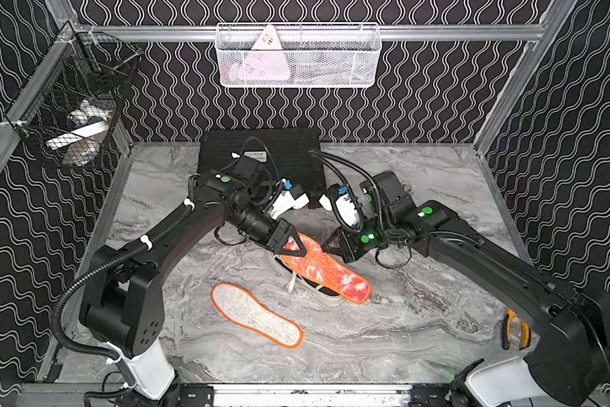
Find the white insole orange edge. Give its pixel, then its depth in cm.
(237, 303), 89.1 cm
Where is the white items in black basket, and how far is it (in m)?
(87, 125), 0.764 m
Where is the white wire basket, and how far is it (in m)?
(265, 54), 0.941 m
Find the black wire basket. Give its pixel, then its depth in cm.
(68, 116), 85.4 cm
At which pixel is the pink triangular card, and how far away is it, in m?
(275, 66), 0.889 m
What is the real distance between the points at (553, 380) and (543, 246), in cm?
61.0
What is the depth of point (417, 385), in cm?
79.0
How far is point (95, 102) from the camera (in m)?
0.918
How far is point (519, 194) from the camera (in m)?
1.078
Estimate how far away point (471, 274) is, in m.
0.526
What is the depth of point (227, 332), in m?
0.859
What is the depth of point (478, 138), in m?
1.244
